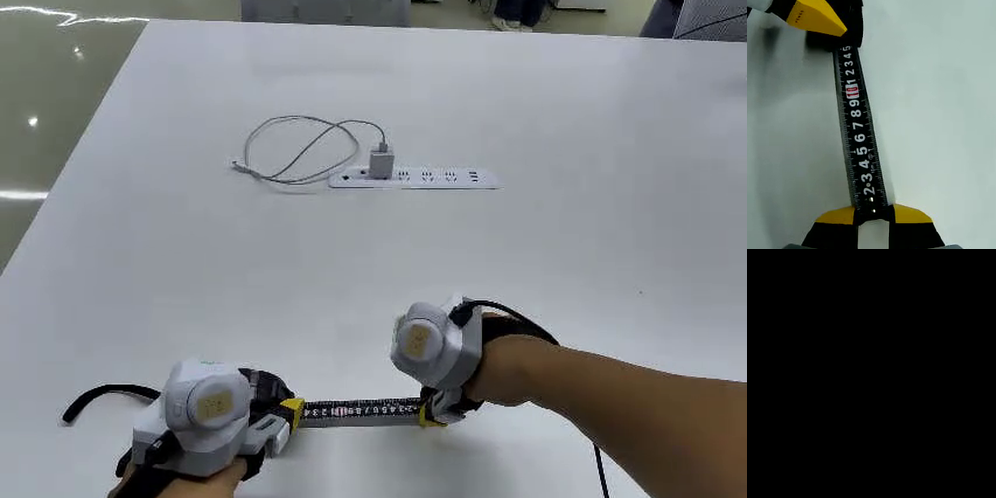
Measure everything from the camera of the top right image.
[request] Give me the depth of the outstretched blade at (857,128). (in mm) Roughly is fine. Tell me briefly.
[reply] From where the picture was taken, the outstretched blade at (857,128) is about 121 millimetres away.
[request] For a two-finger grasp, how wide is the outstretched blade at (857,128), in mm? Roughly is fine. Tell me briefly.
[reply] To grasp the outstretched blade at (857,128), the gripper must open about 22 millimetres.
